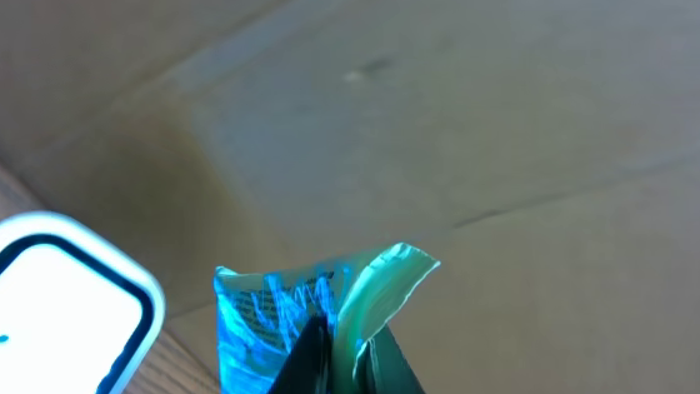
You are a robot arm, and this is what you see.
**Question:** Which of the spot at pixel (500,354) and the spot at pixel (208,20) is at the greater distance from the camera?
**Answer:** The spot at pixel (500,354).

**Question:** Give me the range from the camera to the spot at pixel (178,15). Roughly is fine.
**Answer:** 19 centimetres.

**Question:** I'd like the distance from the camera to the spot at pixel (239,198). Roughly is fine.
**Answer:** 25 centimetres.

